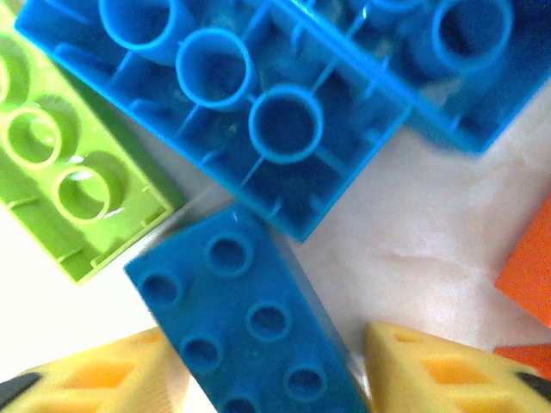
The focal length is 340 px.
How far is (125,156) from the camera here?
2.92 inches

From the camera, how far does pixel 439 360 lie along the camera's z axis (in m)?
0.070

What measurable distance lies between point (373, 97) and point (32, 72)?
76 mm

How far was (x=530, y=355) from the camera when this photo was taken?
0.291ft

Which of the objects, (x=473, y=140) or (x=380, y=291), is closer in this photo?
(x=473, y=140)

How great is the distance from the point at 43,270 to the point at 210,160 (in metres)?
0.064

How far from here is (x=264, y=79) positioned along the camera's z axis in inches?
2.96

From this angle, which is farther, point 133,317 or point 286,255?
point 133,317

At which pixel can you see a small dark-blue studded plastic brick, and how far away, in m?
[250,318], 0.065 m

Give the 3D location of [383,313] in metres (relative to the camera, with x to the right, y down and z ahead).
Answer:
(0.029, 0.028, 0.091)

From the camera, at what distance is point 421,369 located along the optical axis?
2.57 inches

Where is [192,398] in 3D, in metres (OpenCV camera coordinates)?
(-0.025, 0.056, 0.100)

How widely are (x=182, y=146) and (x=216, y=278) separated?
26 millimetres

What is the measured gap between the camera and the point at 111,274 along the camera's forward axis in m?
0.092

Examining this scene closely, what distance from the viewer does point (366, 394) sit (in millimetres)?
85

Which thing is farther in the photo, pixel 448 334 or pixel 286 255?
pixel 448 334

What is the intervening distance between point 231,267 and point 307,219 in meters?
0.017

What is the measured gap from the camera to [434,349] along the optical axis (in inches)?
2.86
